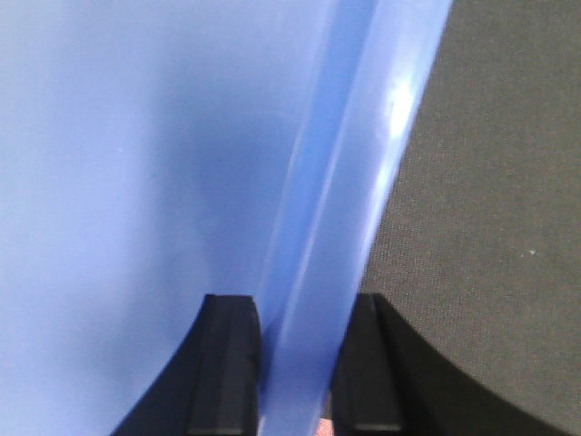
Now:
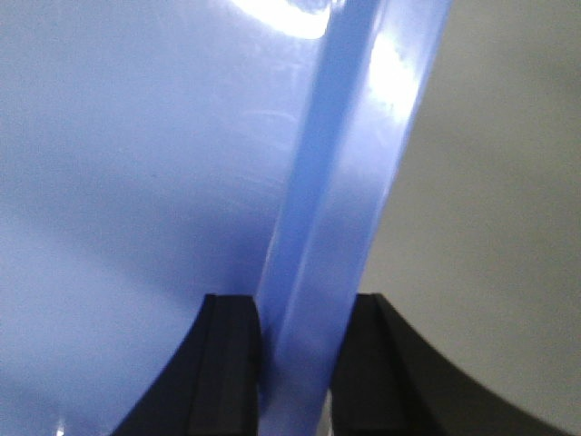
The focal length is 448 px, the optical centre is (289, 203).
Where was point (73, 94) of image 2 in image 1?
[71, 91]
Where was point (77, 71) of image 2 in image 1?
[74, 68]
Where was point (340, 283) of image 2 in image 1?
[340, 282]
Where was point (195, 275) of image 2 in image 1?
[194, 275]
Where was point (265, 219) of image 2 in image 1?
[264, 218]
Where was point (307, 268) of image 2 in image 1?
[306, 267]
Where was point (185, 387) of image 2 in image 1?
on the gripper
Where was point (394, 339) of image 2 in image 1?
on the gripper
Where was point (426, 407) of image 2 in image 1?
on the gripper
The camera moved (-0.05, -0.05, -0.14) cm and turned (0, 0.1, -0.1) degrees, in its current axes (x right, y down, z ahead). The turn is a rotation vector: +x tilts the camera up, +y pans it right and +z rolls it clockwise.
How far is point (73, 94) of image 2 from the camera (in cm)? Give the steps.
Match in image 1: (71, 91)
Lens distortion: small
Corrected for the turn = (71, 91) rotated by (0, -0.1, 0.1) degrees = (70, 91)
Shift in x = 70 - 73 = -3 px, too small to triangulate
Estimated depth ≈ 14.5 cm
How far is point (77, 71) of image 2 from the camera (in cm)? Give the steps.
Match in image 1: (74, 68)
Lens distortion: small
Corrected for the turn = (74, 68) rotated by (0, -0.1, 0.1) degrees = (73, 68)
Shift in x = 73 - 77 = -4 px, too small to triangulate
Estimated depth ≈ 14.4 cm
